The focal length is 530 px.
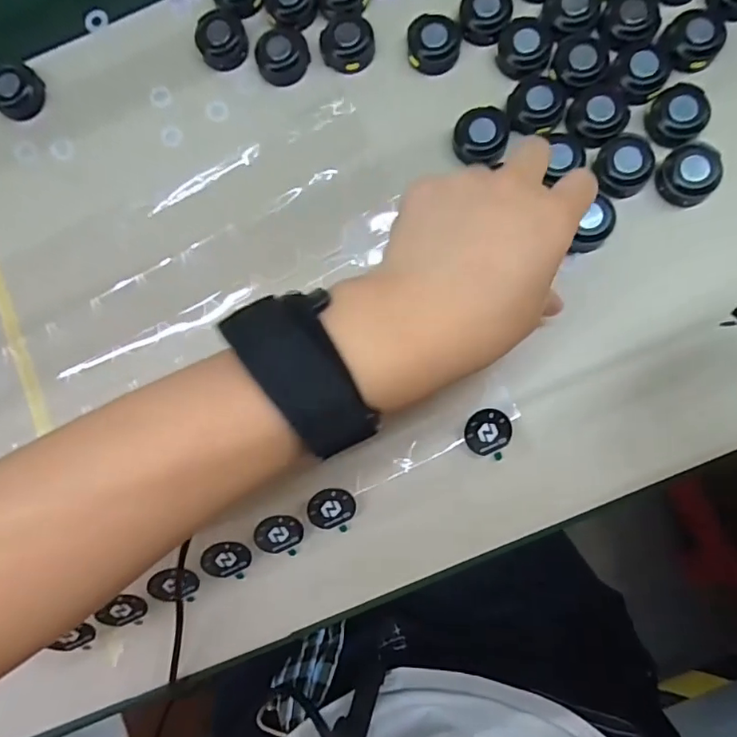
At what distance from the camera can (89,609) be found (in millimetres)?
163

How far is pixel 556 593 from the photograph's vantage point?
37.8 centimetres

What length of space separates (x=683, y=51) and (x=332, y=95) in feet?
0.623

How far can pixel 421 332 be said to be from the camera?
0.180 meters

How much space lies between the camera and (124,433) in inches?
6.24

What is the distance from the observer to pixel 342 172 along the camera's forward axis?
11.59 inches

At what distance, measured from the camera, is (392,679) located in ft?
1.089

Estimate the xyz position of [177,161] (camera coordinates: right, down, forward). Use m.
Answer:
(-0.112, -0.120, 0.321)

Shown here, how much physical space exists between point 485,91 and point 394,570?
0.263 metres

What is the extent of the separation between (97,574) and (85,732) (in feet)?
3.094

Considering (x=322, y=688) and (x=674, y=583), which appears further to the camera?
(x=674, y=583)

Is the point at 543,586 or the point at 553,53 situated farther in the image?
the point at 543,586

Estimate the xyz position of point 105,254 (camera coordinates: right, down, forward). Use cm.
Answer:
(-15.2, -6.5, 31.2)

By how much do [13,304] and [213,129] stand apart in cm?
15.4

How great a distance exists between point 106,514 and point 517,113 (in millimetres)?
279

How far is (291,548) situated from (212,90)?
0.269 metres

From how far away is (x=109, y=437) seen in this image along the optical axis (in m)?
0.157

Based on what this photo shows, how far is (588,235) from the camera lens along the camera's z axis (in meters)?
0.277

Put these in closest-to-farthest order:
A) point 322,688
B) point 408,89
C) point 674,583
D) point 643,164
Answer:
point 643,164, point 408,89, point 322,688, point 674,583

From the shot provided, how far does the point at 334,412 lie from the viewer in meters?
0.174

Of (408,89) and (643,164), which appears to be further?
(408,89)

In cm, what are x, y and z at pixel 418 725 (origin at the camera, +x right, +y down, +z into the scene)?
(2.9, 20.9, 30.1)

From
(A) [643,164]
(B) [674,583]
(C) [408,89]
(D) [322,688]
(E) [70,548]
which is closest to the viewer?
(E) [70,548]
